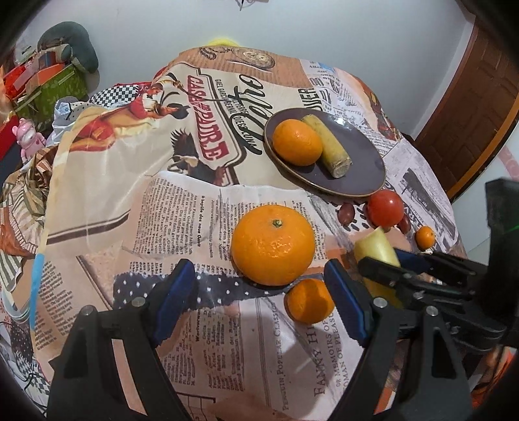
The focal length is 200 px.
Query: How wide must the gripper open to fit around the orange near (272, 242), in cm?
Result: 6.3cm
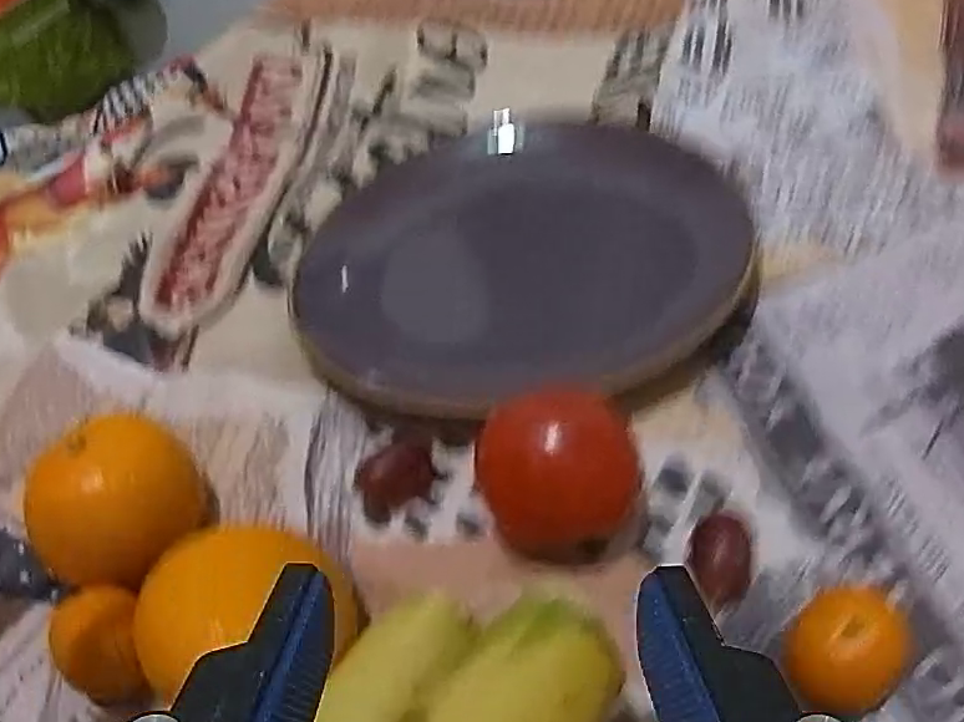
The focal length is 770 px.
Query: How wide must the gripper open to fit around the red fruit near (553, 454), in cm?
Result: 4.5cm
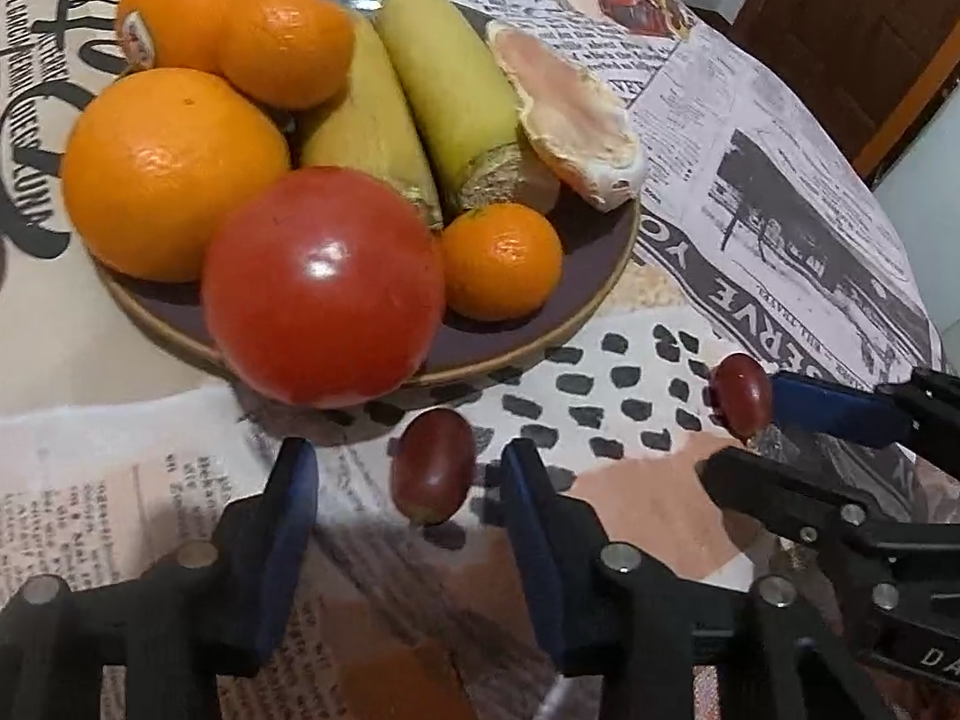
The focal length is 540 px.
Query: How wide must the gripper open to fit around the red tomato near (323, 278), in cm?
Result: 4.6cm
